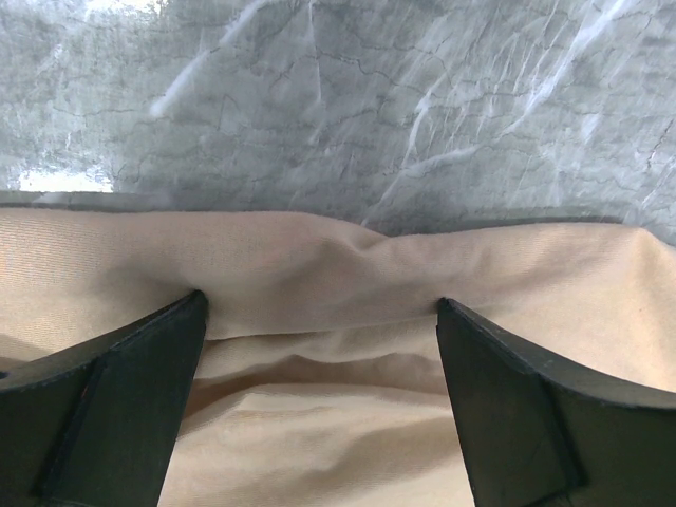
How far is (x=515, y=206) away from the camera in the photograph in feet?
0.548

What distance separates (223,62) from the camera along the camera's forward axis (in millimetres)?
120

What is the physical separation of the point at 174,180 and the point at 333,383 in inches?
4.16

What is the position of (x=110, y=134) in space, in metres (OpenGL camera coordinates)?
(-0.067, 0.036, -0.121)

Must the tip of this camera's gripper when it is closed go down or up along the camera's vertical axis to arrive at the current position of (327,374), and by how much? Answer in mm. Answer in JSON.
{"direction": "down", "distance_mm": 34}

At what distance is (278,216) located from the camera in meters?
0.142

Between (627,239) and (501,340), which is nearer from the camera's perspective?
(501,340)

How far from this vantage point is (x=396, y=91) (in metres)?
0.135

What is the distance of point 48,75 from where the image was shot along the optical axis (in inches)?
4.39

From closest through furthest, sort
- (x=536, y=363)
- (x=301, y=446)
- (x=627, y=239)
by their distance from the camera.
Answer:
(x=536, y=363)
(x=627, y=239)
(x=301, y=446)

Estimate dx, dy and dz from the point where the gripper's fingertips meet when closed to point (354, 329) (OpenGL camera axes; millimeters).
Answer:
(13, -12, -18)

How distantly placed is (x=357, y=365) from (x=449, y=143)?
0.101m

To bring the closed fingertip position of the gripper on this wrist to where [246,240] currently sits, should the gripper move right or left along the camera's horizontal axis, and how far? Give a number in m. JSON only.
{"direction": "left", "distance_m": 0.024}

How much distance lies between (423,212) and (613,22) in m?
0.091

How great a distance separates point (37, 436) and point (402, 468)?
6.99 inches

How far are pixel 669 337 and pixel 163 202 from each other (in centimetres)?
23.3

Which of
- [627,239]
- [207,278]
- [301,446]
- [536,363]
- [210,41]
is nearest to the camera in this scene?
[536,363]

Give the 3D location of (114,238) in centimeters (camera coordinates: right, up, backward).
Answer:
(-7.0, 0.6, -13.0)

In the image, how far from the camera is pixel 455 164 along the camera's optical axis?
0.152 metres

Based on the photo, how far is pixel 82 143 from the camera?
121mm

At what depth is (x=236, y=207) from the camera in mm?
141

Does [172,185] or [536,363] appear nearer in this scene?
[536,363]

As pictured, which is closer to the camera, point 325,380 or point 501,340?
point 501,340

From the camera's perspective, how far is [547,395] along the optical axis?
0.072 metres

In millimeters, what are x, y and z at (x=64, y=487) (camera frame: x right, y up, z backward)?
(-50, -42, -75)

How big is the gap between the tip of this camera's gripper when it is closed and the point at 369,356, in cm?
4.3

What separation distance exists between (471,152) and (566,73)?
43mm
